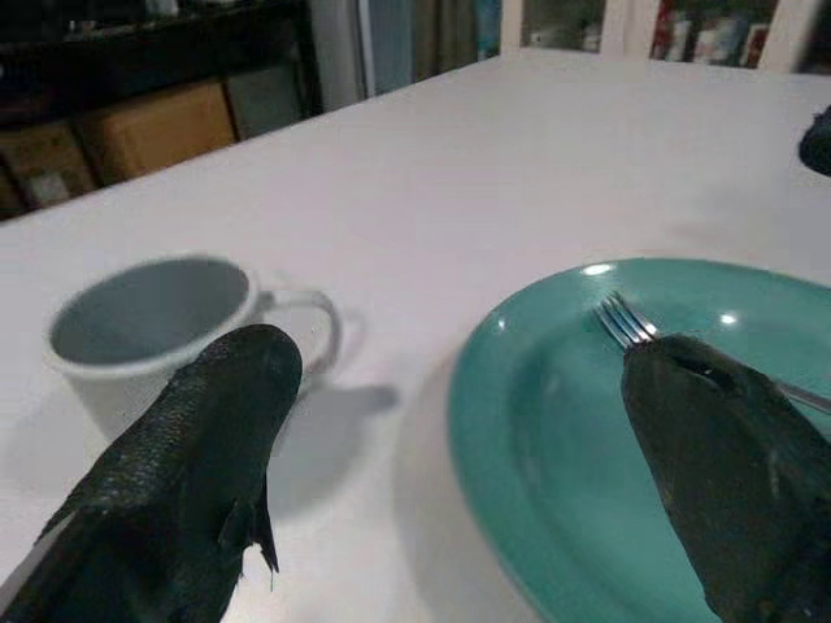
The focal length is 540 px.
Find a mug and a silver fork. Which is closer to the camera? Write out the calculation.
Mug: pixel (120, 338), depth ≈ 23.7 cm
Silver fork: pixel (627, 325), depth ≈ 28.0 cm
Compare the depths: 23.7 < 28.0
Closer to the camera: mug
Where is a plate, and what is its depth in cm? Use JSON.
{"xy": [555, 479], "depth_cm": 22.2}
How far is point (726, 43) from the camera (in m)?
1.072
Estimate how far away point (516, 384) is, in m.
0.254
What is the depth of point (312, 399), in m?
0.274
